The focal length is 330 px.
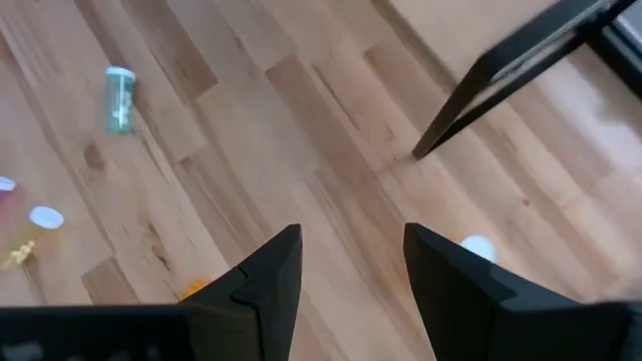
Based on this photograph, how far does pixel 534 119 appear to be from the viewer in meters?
0.314

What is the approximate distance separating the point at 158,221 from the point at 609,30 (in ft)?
1.548

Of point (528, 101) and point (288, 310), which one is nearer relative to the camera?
point (288, 310)

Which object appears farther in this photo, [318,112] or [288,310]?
[318,112]

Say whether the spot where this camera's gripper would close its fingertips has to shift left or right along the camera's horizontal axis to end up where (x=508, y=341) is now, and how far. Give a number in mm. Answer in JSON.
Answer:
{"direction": "right", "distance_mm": 21}

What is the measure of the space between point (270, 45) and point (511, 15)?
23.9 centimetres

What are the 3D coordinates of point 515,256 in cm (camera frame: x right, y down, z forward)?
(17.3, 6.9, 29.6)

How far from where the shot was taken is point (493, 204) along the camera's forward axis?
11.98 inches

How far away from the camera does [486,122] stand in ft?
1.037

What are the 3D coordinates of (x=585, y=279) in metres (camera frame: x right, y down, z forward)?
(0.233, 0.089, 0.289)

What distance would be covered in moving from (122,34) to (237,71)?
14.2cm

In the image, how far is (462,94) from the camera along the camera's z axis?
0.165m

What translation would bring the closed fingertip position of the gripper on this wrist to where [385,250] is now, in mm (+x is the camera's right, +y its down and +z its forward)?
(45, 46, 195)

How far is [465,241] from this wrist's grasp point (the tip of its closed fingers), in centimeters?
16.4

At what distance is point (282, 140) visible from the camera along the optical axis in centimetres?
32.6

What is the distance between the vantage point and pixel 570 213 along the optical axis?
0.980 feet

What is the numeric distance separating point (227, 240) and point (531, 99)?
32.7 cm

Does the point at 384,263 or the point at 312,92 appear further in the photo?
the point at 312,92

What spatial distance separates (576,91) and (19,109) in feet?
1.908

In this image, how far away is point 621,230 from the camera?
294 mm

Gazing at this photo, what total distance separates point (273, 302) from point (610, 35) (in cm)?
40.0

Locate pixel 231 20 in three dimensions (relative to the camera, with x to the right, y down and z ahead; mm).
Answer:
(-104, -174, 351)

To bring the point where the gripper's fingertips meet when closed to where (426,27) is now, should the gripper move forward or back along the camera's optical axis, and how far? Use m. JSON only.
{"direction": "forward", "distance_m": 0.069}

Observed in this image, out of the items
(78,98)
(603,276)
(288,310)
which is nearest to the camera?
(288,310)

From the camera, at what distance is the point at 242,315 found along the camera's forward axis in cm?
5.1

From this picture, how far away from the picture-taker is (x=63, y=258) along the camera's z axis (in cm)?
32.2

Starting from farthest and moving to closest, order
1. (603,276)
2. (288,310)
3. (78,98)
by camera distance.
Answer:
(78,98) → (603,276) → (288,310)
